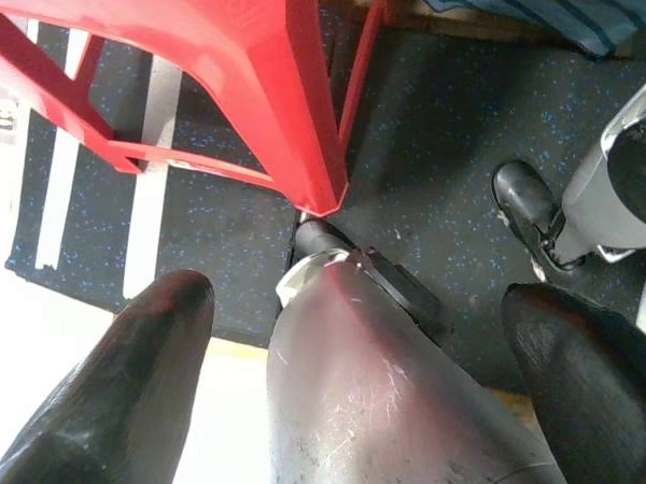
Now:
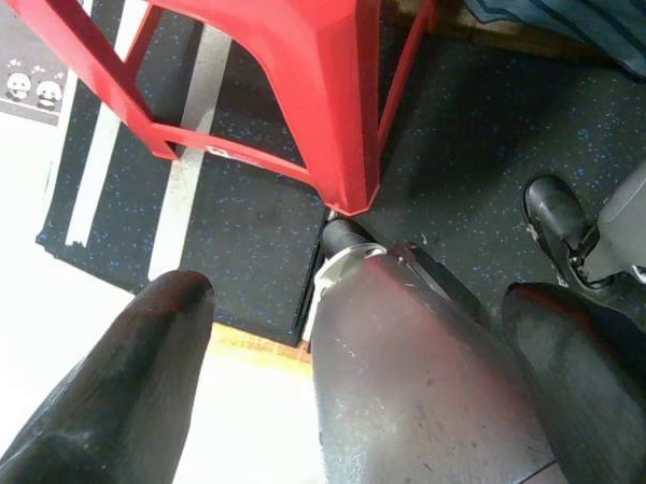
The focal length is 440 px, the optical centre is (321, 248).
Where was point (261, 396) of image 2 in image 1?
[248, 403]
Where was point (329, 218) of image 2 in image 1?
[301, 220]
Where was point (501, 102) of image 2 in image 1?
[462, 91]
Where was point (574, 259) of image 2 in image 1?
[545, 243]
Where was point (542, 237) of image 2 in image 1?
[513, 222]
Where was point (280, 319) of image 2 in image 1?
[260, 326]
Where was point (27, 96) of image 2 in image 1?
out of view
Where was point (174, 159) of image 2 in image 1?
[139, 173]
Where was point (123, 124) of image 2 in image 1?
[81, 144]
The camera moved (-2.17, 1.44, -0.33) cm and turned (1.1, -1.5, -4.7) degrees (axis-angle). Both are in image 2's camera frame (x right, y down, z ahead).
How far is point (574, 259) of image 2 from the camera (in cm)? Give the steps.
Match in image 1: (545, 243)
Lens distortion: small
With the camera's turn undone = (545, 243) rotated by (-1.1, 1.5, 4.7) degrees = (559, 271)
Parallax in x = 559 - 574 = -15 px
Pixels from centre = 559 - 321 = 238 px
Depth = (focal length * move right - pixels from centre * move ahead) / parallax = (440 * (-2.17) - 238 * (-0.33)) / (-15) = (-954.8 - (-78.54)) / (-15) = -876.26 / (-15) = 58.4 cm
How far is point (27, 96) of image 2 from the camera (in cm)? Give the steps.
Match in image 1: out of view, so can't triangulate
Depth: about 62.9 cm
